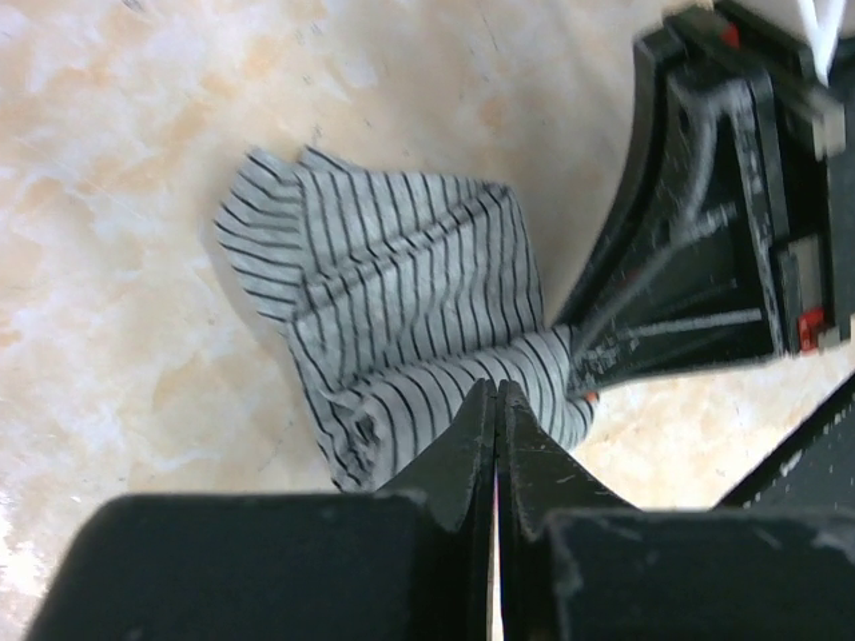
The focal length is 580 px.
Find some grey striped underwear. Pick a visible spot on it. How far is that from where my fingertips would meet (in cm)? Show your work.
Where the fingertips would meet: pixel (497, 395), depth ≈ 14.9 cm
Grey striped underwear: pixel (382, 257), depth ≈ 21.1 cm
Ahead = object depth − fingertip depth = 21.1 − 14.9 = 6.2 cm
Right of the fingertips ≈ -4.2 cm
Down from the fingertips ≈ -4.3 cm
Distance = √(ahead² + right² + down²) = √(6.2² + (-4.2)² + (-4.3)²) = 8.6 cm
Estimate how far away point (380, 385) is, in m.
0.202
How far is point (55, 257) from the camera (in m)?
0.178
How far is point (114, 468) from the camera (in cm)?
18.3
